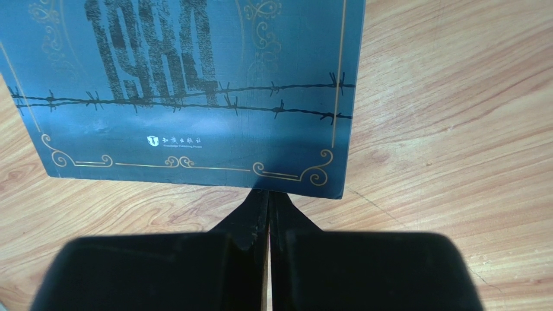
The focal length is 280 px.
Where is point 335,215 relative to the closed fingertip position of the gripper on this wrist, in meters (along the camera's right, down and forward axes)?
(0.037, 0.018, 0.012)

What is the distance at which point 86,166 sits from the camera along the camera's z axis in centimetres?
11.7

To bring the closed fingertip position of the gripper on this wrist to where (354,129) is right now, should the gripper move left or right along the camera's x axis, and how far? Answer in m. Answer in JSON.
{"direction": "right", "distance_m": 0.040}

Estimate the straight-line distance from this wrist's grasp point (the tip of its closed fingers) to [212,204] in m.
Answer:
0.043

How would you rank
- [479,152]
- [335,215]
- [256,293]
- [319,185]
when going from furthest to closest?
[335,215] > [479,152] > [319,185] > [256,293]

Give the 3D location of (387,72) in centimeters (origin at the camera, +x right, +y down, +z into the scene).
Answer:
(5.1, -3.6, 12.3)

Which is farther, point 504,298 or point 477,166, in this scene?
point 504,298

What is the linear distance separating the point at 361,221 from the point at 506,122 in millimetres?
84

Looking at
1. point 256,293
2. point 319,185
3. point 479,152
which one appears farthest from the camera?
point 479,152

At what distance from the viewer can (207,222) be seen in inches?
6.94

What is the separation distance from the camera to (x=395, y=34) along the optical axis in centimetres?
11.6

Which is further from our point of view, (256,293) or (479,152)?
(479,152)

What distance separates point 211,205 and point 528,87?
0.547 feet

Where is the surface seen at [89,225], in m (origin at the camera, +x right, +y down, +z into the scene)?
(-0.128, 0.050, 0.192)

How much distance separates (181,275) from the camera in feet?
0.102

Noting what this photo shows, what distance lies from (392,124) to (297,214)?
7.1 cm

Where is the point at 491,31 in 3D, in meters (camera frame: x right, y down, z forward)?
(0.088, -0.050, 0.111)

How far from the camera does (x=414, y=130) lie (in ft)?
0.436

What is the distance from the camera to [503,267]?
0.162 meters

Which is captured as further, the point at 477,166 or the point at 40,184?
the point at 40,184

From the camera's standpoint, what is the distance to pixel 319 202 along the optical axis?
0.159 meters

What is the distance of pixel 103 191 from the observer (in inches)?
6.93

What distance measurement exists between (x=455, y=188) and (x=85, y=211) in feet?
0.745

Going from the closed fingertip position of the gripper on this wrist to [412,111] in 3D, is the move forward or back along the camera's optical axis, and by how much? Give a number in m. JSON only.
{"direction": "back", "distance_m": 0.020}

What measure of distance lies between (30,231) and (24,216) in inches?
0.58

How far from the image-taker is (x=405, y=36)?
11.6 centimetres

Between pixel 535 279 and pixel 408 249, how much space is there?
20.0 cm
